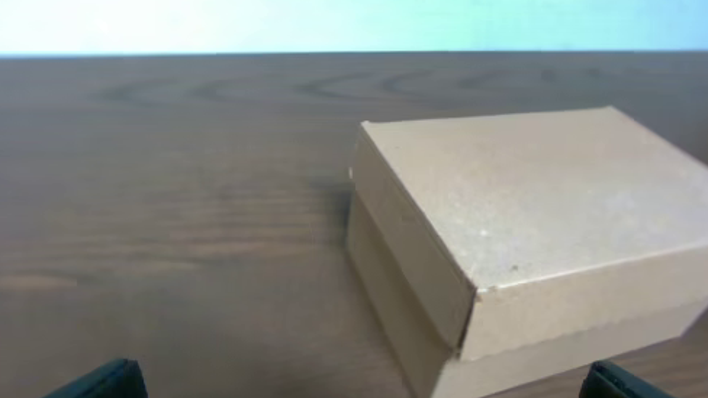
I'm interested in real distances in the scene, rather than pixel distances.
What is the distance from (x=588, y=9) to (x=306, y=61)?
1.411 ft

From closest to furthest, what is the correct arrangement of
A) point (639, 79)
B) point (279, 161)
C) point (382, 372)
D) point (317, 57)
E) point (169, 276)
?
point (382, 372), point (169, 276), point (279, 161), point (317, 57), point (639, 79)

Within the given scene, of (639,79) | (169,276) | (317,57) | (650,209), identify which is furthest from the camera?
(639,79)

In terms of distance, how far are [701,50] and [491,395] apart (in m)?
0.851

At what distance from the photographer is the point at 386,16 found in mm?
613

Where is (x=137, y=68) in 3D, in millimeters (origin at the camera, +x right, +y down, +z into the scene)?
(-237, -141, 521)

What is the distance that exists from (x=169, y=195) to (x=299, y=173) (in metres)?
0.105

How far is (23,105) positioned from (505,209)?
445 mm

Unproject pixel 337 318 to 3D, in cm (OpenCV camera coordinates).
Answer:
(-1.0, 7.3, 28.7)

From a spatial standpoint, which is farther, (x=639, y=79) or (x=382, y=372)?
(x=639, y=79)

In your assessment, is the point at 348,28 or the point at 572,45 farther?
the point at 572,45

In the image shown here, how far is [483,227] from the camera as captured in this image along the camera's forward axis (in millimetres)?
207

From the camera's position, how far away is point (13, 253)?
0.982ft

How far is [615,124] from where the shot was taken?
0.307m

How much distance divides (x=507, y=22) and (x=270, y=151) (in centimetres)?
43.2

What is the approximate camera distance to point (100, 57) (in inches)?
21.00

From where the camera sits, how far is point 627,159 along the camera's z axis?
27.2cm

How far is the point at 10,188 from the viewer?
34.8cm

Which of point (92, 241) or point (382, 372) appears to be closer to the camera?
point (382, 372)

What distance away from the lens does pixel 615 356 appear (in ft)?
0.940

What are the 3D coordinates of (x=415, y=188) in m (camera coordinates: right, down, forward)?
(0.029, -0.005, 0.226)

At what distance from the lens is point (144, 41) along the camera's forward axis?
0.546m

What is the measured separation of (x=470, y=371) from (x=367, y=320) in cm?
8.0
